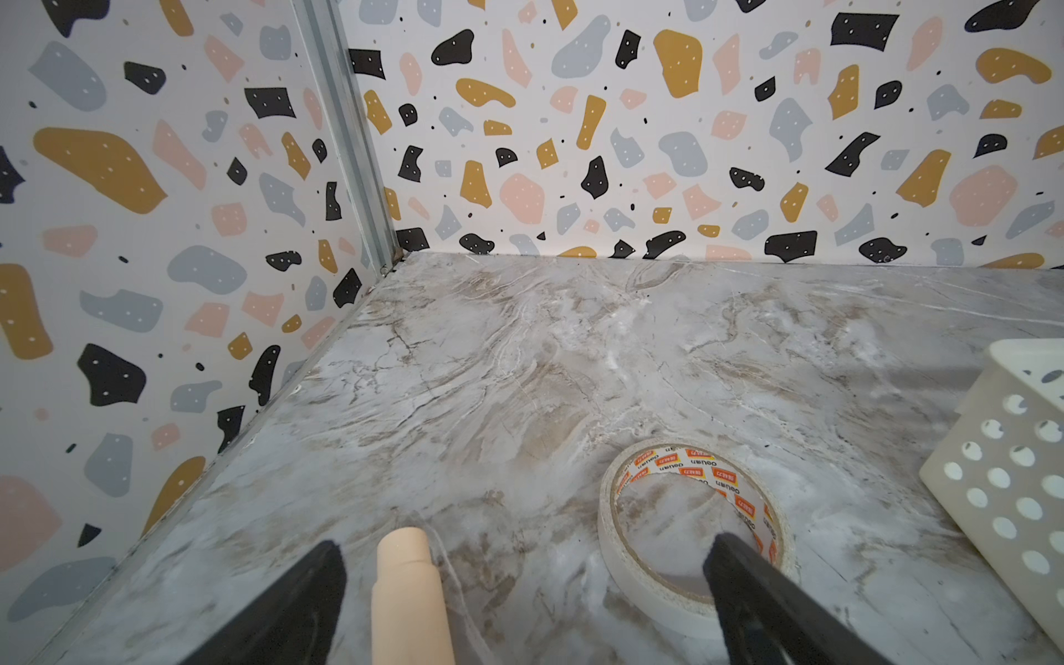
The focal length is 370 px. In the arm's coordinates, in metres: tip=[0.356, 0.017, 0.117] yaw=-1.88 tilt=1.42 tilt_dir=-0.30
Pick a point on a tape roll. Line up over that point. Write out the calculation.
Tape roll: pixel (690, 518)
Spot straight below the gripper: below the picture
Error right in the picture ~ 0.090 m
Error up in the picture ~ 0.073 m
Picture right, in the arm's axes = (cos(yaw), sin(yaw)) = (cos(-1.88), sin(-1.88)) = (-0.304, -0.953)
Picture up, in the arm's axes = (-sin(yaw), cos(yaw)) = (0.953, -0.304)
Move = error right * picture right + error up * picture up = 0.090 * (-0.304, -0.953) + 0.073 * (0.953, -0.304) = (0.042, -0.108) m
Goal = tip + move = (0.356, 0.017) + (0.042, -0.108) = (0.398, -0.091) m
Distance to move = sqrt(0.042**2 + (-0.108)**2) = 0.116 m
Lined up already (within 0.02 m)? 0.116 >= 0.02, so no
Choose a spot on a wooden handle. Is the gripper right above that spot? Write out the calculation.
Wooden handle: pixel (406, 593)
Spot straight below the gripper: below the picture
Error right in the picture ~ -0.057 m
Error up in the picture ~ 0.030 m
Picture right, in the arm's axes = (cos(yaw), sin(yaw)) = (cos(-1.88), sin(-1.88)) = (-0.304, -0.953)
Picture up, in the arm's axes = (-sin(yaw), cos(yaw)) = (0.953, -0.304)
Move = error right * picture right + error up * picture up = -0.057 * (-0.304, -0.953) + 0.030 * (0.953, -0.304) = (0.046, 0.045) m
Goal = tip + move = (0.356, 0.017) + (0.046, 0.045) = (0.402, 0.062) m
Distance to move = sqrt(0.046**2 + 0.045**2) = 0.064 m
Lined up (within 0.02 m)? 0.064 >= 0.02, so no
